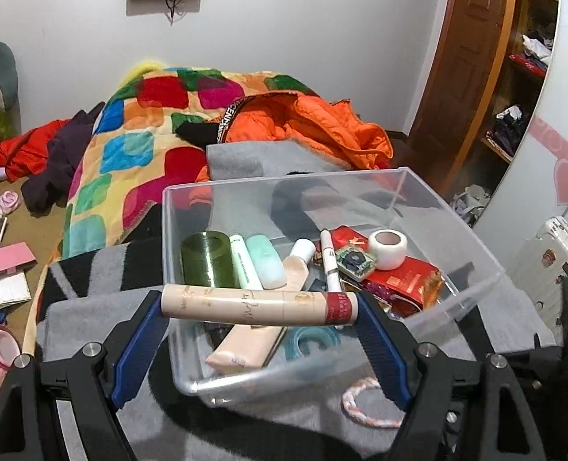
distance from camera to point [221, 332], in inches? Leave out the unit.
=> 7.0
Can you tell how far point [460, 180] is from the camera, in inches? Leave out the unit.
=> 52.6
Depth of point [272, 386] from the viewer, in inches? Leave out the unit.
=> 5.8
Can you tell how much farther the camera is from point [420, 119] than from point [251, 213], in inches? Leave out the unit.
=> 72.3
Pick the nearer of point [352, 229] and point [105, 357].
=> point [105, 357]
how far point [420, 119] from point [460, 180]
Use inches. Leave out the unit.
=> 41.1
